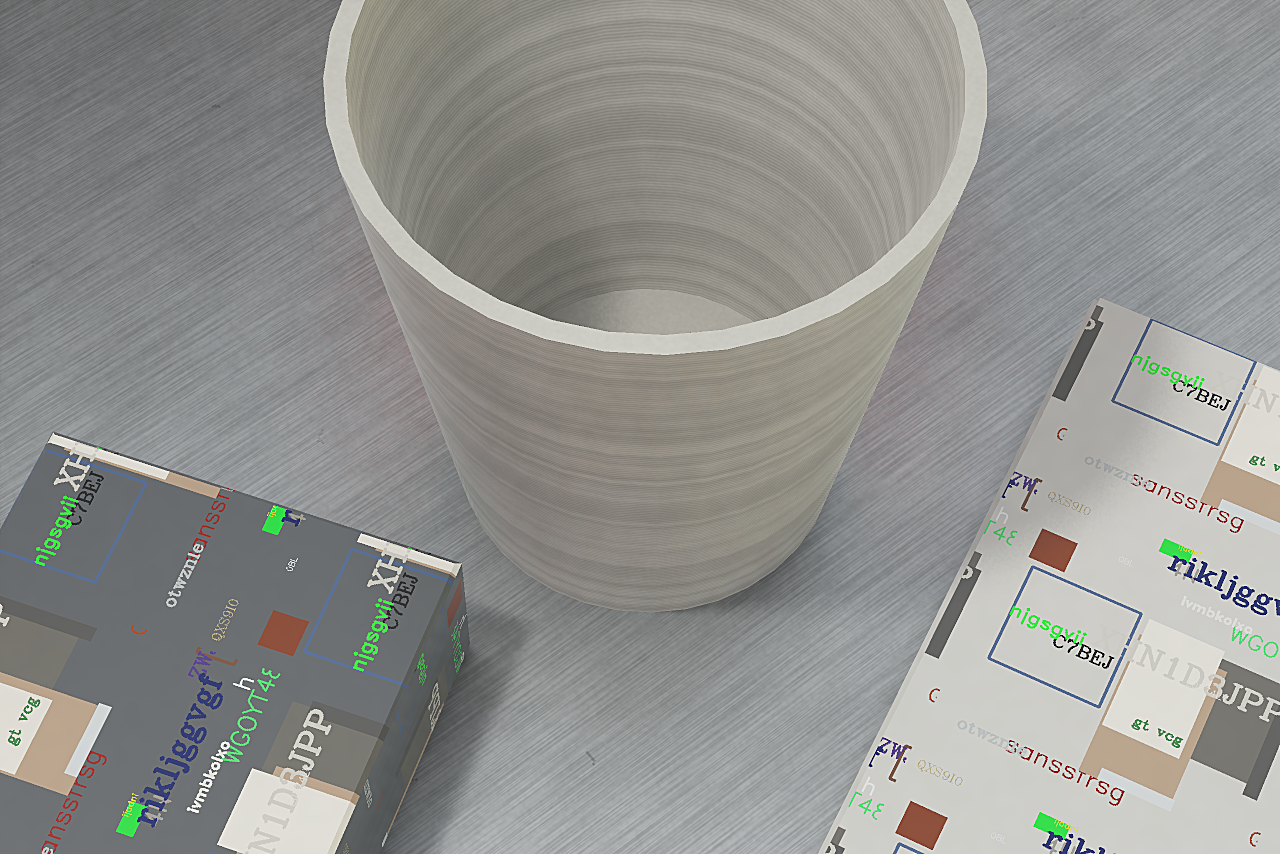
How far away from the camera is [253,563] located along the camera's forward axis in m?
0.405

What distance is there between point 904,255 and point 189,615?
12.4cm

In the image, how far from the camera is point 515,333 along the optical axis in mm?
345

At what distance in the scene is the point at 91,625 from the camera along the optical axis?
1.310 feet

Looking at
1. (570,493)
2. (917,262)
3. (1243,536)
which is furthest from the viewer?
(1243,536)

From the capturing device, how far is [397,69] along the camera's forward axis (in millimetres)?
386

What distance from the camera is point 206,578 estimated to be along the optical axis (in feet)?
1.324

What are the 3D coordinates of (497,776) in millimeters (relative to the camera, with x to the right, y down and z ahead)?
(-22, 54, 419)

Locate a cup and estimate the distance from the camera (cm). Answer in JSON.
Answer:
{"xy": [657, 233], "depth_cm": 45.0}

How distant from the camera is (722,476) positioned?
38.3 cm

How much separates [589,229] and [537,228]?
0.011 m

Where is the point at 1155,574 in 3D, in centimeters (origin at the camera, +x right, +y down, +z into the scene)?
(8.1, 2.3, 42.4)

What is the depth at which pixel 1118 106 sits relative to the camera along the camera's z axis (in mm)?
487

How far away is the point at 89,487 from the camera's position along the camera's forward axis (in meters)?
0.411

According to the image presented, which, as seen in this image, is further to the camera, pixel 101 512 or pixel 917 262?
pixel 101 512

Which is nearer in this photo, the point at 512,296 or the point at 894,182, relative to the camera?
the point at 894,182

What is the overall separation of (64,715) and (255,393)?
81mm

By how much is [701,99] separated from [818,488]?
6.4cm
